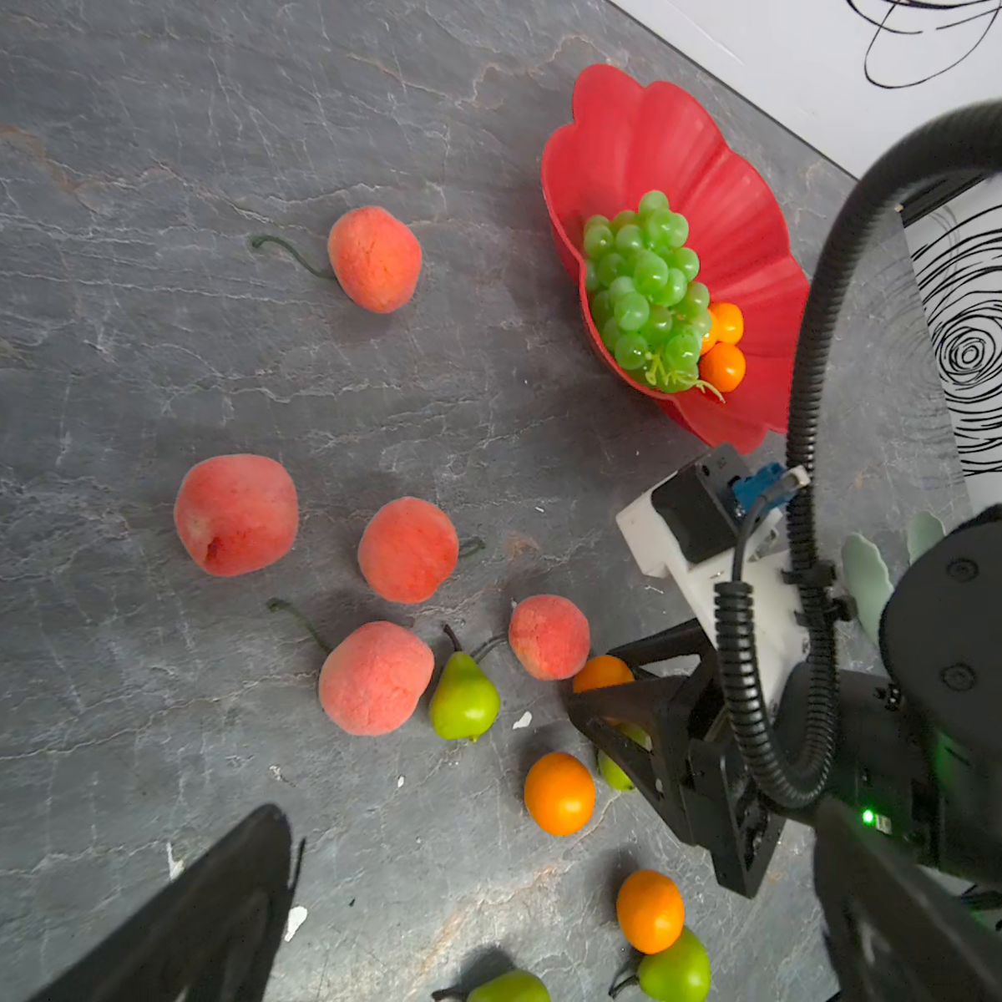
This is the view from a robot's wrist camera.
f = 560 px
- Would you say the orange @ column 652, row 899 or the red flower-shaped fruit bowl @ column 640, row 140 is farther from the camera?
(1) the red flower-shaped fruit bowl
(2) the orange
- (1) the red flower-shaped fruit bowl
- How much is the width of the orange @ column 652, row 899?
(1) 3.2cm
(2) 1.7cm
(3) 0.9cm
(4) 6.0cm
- (1) 3.2cm
